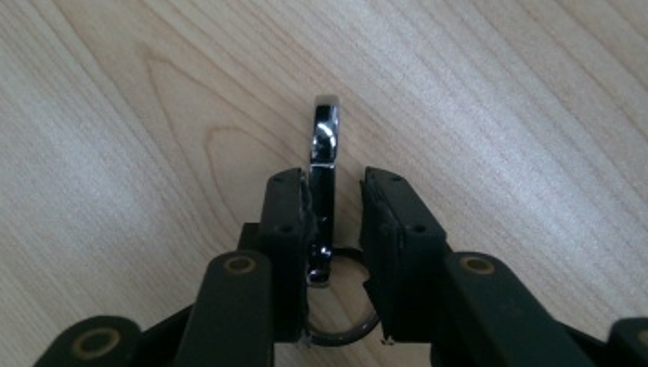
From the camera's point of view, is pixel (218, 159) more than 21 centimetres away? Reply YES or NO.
NO
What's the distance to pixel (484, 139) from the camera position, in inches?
4.4 inches
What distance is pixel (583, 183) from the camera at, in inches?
4.4 inches
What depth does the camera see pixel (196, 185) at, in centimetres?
11.3 centimetres
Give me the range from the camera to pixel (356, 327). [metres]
0.115 metres
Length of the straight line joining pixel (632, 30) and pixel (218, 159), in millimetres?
117 millimetres
